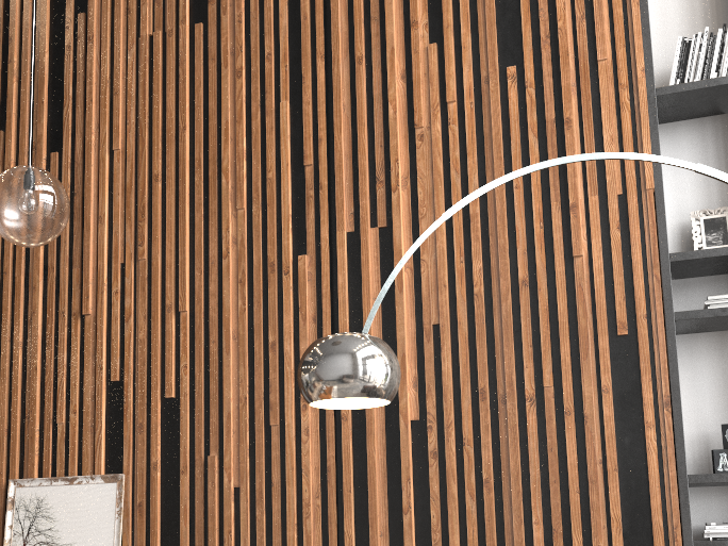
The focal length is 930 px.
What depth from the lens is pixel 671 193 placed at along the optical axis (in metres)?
4.82

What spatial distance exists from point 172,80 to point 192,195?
0.68m

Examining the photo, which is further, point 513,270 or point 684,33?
point 684,33

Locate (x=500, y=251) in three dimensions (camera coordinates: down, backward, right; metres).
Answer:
(-0.09, -4.47, 0.64)

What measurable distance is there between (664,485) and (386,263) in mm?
1668

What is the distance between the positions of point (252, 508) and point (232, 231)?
4.78 ft

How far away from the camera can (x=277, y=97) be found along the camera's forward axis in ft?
16.7

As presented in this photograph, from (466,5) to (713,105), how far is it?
4.28 feet

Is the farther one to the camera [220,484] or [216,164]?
[216,164]

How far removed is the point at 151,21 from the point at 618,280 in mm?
3008

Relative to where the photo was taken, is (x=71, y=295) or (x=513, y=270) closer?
(x=513, y=270)

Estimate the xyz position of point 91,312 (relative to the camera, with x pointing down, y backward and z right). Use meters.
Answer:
(0.22, -5.09, -1.50)

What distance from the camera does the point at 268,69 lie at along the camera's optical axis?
5.13 m

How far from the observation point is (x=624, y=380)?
4.17m

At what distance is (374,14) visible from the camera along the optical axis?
5033 millimetres

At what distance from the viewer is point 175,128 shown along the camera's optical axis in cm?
525

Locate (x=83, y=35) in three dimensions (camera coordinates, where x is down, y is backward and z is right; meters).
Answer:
(-1.37, -5.59, -1.63)

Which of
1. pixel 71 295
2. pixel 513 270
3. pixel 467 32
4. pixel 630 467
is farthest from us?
pixel 71 295

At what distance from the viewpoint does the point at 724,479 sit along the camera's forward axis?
4.08m

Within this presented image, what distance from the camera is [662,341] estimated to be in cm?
415

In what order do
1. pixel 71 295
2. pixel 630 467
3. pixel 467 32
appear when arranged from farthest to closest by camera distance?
pixel 71 295 > pixel 467 32 > pixel 630 467

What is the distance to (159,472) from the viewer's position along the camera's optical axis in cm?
473

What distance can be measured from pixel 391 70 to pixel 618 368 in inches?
74.3
